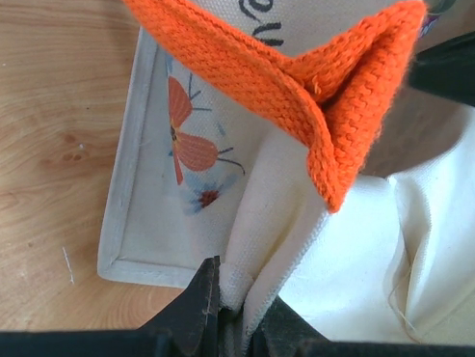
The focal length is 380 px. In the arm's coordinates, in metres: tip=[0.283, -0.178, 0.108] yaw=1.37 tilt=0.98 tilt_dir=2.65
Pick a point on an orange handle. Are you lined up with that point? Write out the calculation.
Orange handle: pixel (328, 96)
Going straight down, the gripper lands at: (181, 259)
Gap right in the image ~ -0.016 m (measured parallel to the ground, though from here the point appears right of the landing spot)
Gap up in the image ~ 0.039 m
Image right, in the arm's axes = (cos(yaw), sin(yaw)) = (cos(1.37), sin(1.37)) = (0.199, 0.980)
Image up, in the arm's axes = (-sin(yaw), cos(yaw)) = (-0.980, 0.199)
Move = gap right * image right + gap up * image up = -0.016 * (0.199, 0.980) + 0.039 * (-0.980, 0.199) = (-0.041, -0.008) m
Goal = tip + move = (0.283, -0.178) + (-0.041, -0.008) = (0.242, -0.186) m
Distance to move = sqrt((-0.041)**2 + (-0.008)**2) = 0.042 m
Lined up (within 0.02 m)? 0.042 >= 0.02, so no
